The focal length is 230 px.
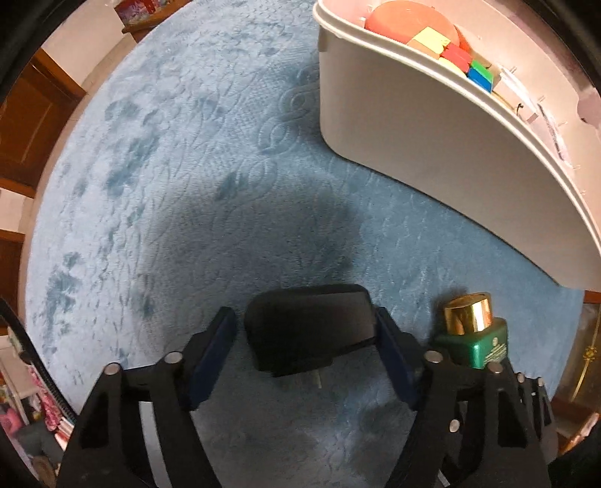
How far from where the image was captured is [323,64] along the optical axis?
61 millimetres

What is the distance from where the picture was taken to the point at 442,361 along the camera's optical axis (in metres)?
0.067

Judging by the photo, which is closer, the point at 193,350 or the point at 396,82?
the point at 396,82

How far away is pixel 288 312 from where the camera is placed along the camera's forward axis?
0.310ft

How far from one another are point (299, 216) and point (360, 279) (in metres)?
0.045

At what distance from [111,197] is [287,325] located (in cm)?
14.2

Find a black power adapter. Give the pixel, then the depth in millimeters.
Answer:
(310, 330), 94 millimeters

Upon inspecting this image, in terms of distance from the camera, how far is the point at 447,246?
0.387 feet

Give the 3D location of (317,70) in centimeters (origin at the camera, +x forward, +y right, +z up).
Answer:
(12.5, 1.2, 12.7)

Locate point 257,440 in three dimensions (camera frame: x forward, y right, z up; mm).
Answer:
(106, -27, -117)

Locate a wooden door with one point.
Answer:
(30, 124)

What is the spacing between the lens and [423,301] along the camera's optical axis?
115mm

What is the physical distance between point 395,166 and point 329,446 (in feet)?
0.555

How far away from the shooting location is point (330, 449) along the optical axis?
107 millimetres

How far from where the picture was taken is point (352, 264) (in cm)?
11.6

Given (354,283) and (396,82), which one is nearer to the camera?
(396,82)

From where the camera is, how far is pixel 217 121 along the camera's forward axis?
0.393ft

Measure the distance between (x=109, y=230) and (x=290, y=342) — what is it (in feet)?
0.439

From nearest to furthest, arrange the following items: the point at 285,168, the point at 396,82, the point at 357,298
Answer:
the point at 396,82, the point at 357,298, the point at 285,168
